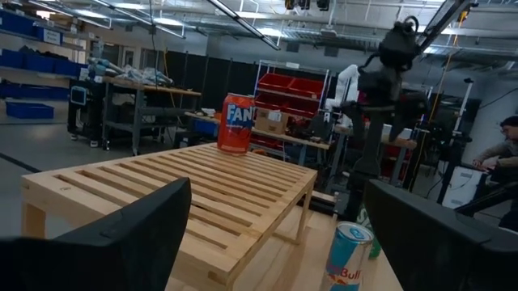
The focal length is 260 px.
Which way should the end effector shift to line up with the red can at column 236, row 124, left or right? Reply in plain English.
The red can at column 236, row 124? left.

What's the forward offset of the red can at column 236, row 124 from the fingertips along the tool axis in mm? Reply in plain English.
About 411 mm.

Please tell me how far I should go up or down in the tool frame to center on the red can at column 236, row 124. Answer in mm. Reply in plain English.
You'd move 80 mm down.

